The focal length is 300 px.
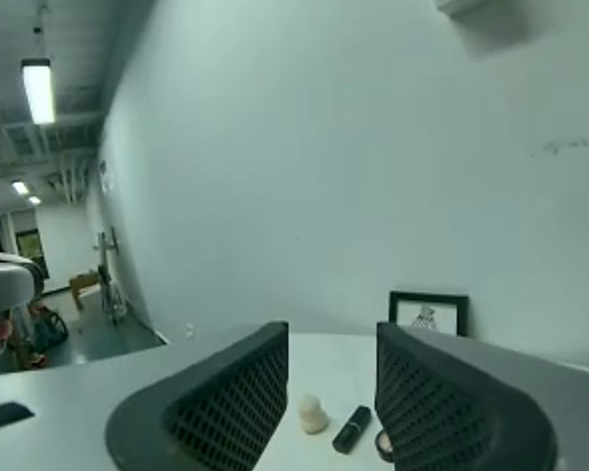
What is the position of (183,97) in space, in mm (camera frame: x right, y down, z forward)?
(-456, -535, 1105)

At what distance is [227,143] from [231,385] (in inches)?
35.96

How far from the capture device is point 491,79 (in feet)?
1.09

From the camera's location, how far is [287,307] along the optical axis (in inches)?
35.08

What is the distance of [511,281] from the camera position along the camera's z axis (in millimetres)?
399

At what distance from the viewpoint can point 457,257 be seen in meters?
0.46

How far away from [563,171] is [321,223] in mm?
483

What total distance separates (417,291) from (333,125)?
0.36 metres

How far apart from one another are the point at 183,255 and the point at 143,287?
1.45 metres

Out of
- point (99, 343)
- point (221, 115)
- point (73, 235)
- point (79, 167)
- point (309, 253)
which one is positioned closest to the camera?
point (309, 253)

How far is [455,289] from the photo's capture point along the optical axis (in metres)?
0.48

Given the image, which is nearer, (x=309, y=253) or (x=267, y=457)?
(x=267, y=457)

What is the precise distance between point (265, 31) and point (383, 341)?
0.78 metres

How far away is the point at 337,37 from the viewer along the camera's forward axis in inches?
19.73

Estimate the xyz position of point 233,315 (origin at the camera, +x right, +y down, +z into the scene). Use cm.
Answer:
(-24.2, 31.9, 121.4)

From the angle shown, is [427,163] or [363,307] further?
[363,307]

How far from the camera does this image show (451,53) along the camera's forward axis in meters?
0.36

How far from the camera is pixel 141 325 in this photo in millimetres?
3333

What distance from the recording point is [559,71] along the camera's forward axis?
0.26 m

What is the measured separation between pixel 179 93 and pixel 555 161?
1264 millimetres

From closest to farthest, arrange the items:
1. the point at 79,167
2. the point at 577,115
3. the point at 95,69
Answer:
the point at 577,115
the point at 95,69
the point at 79,167

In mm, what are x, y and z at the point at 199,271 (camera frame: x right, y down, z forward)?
(-433, 169, 1390)

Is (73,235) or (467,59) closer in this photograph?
(467,59)
